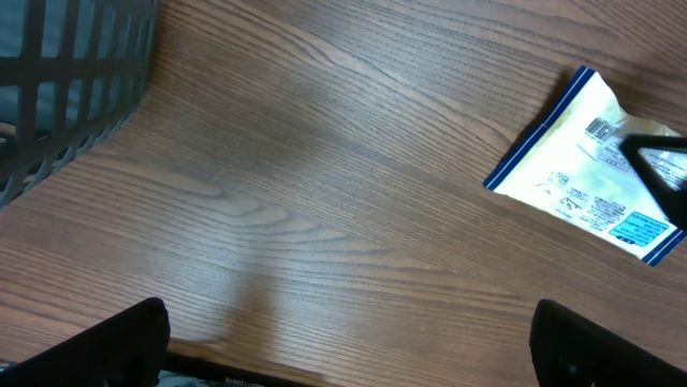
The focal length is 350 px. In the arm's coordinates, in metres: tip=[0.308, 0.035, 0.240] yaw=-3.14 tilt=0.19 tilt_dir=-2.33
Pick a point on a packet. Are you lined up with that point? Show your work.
Packet: pixel (566, 172)
Where the gripper would land: (309, 147)
Gap right in the image: about 0.267 m
Gap up in the image: about -0.027 m
Image right, in the arm's axes = (cos(yaw), sin(yaw)) = (cos(-3.14), sin(-3.14)) = (-1.000, -0.002)
Image up, in the arm's axes = (-sin(yaw), cos(yaw)) = (0.002, -1.000)
Move = gap right * image right + gap up * image up = 0.267 * (-1.000, -0.002) + (-0.027) * (0.002, -1.000) = (-0.267, 0.026) m
Goal = tip + move = (0.308, 0.035) + (-0.267, 0.026) = (0.041, 0.061) m
Distance to move = sqrt((-0.267)^2 + 0.026^2) = 0.268 m
Lined up (within 0.02 m)? 0.268 >= 0.02, so no
